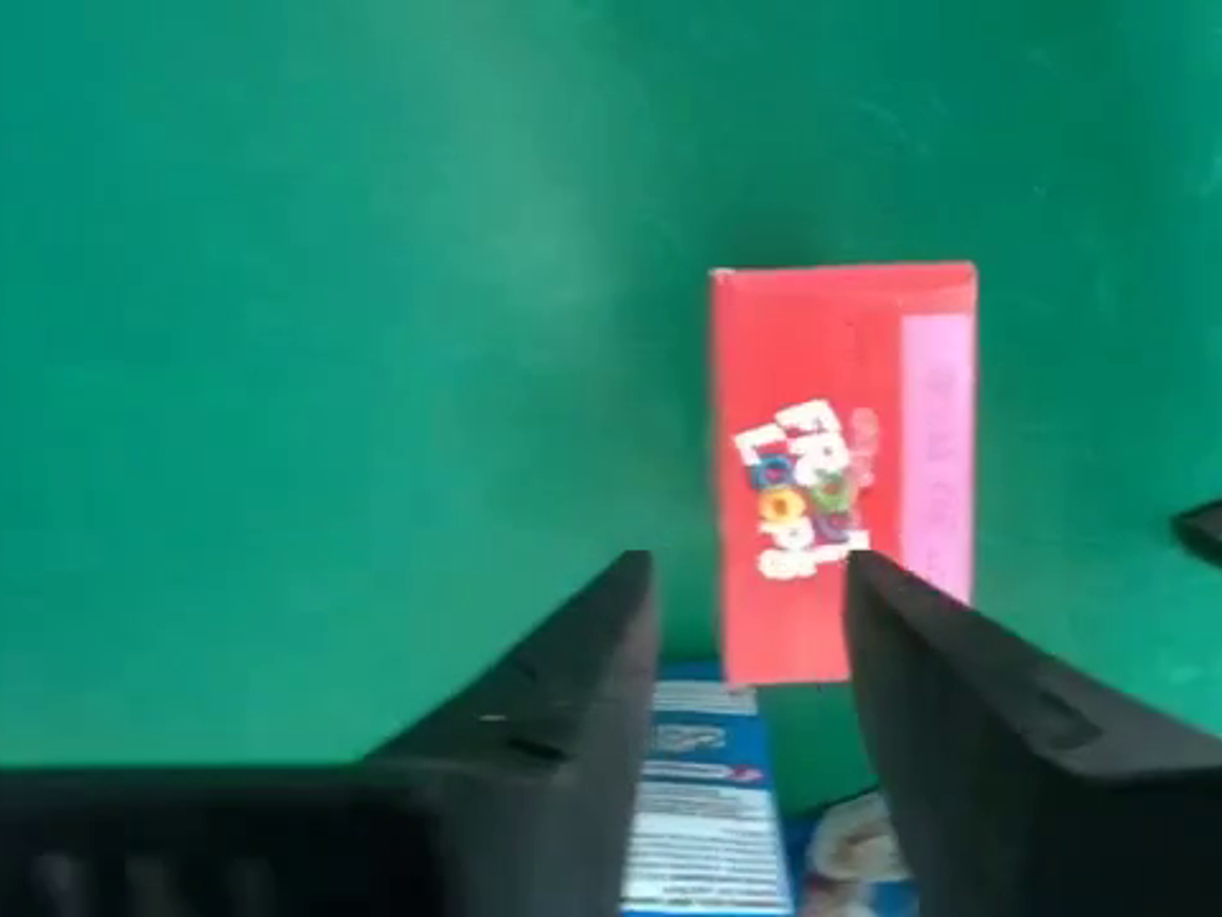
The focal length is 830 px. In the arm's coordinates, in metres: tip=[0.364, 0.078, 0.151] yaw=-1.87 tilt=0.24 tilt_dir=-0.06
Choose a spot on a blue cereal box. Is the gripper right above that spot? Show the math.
Blue cereal box: at (709, 854)
Where the gripper would land: (763, 544)
Offset right in the image ≈ -0.009 m
Offset up in the image ≈ -0.070 m
Image right, in the arm's axes = (cos(yaw), sin(yaw)) = (cos(-1.87), sin(-1.87)) = (-0.295, -0.956)
Image up, in the arm's axes = (-sin(yaw), cos(yaw)) = (0.956, -0.295)
Move = offset right × image right + offset up × image up = -0.009 × (-0.295, -0.956) + (-0.070) × (0.956, -0.295) = (-0.064, 0.029) m
Target = tip + move = (0.364, 0.078) + (-0.064, 0.029) = (0.300, 0.107) m
Length of the move = √((-0.064)² + 0.029²) = 0.070 m
Lined up (within 0.02 m)? 0.070 ≥ 0.02, so no
